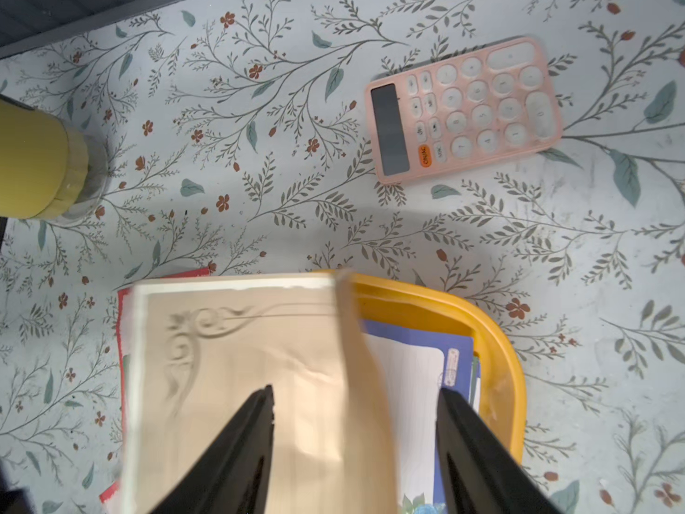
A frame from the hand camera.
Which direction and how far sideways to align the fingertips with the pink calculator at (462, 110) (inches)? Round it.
3 to the right
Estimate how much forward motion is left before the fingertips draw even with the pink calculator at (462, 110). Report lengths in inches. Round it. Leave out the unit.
8
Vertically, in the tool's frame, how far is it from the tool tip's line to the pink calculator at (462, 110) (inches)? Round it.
2 up
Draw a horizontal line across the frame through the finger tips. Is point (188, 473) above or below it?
below
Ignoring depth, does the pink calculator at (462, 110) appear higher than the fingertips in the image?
yes
